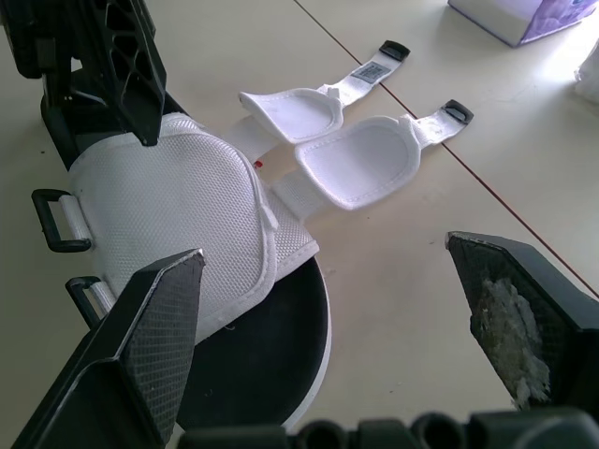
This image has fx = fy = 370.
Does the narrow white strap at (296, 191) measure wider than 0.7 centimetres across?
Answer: Yes
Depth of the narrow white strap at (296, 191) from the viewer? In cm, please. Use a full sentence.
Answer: The distance between the lens and the narrow white strap at (296, 191) is 19.0 centimetres.
